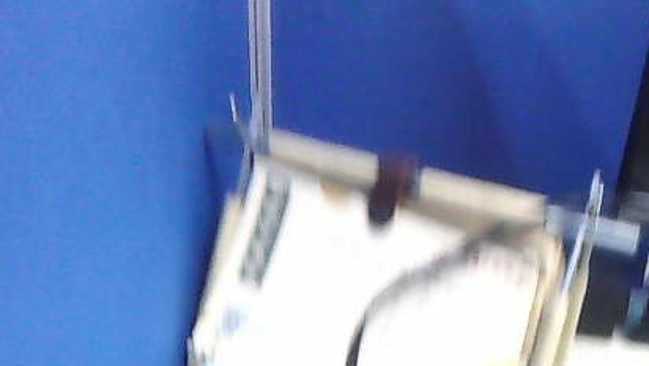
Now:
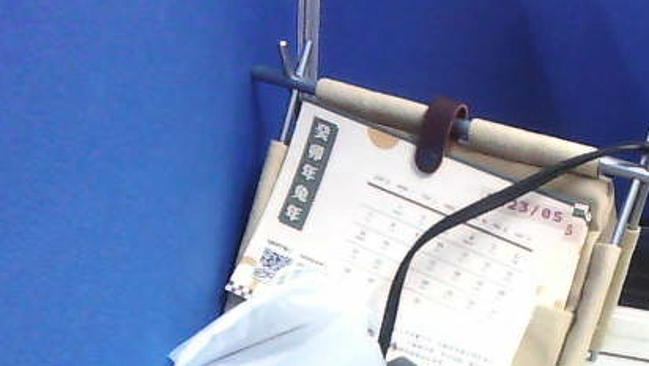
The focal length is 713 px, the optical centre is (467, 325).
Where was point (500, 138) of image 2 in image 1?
[450, 190]
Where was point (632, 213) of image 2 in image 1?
[580, 262]
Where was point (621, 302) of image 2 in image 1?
[579, 332]
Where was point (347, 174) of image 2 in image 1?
[302, 228]
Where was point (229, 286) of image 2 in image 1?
[190, 346]
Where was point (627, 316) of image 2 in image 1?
[584, 346]
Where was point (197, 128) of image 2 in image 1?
[149, 199]
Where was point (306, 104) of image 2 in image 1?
[259, 161]
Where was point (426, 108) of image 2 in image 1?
[377, 160]
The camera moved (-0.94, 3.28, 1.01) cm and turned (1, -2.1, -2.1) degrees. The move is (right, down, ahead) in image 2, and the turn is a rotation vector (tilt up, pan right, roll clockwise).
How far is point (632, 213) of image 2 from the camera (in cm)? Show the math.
In image 1: (580, 262)
Lens distortion: small
Without the rotation = (580, 262) rotated by (-1, 2.1, 2.1) degrees = (609, 279)
Parallax in y = 279 − 213 = 66 px
Pixels from centre = 279 − 325 = -46 px
Depth = (focal length × move down − pixels from centre × move ahead) ÷ parallax = (713 × 3.28 − (-46) × 1.01) ÷ 66 = (2338.64 − (-46.46)) ÷ 66 = 2385.1 ÷ 66 = 36.1 cm
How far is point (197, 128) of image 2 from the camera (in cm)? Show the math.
In image 1: (149, 199)
Lens distortion: small
Without the rotation = (149, 199) rotated by (-1, 2.1, 2.1) degrees = (185, 203)
Parallax in y = 203 − 128 = 75 px
Pixels from centre = 203 − 325 = -122 px
Depth = (focal length × move down − pixels from centre × move ahead) ÷ parallax = (713 × 3.28 − (-122) × 1.01) ÷ 75 = (2338.64 − (-123.22)) ÷ 75 = 2461.86 ÷ 75 = 32.8 cm
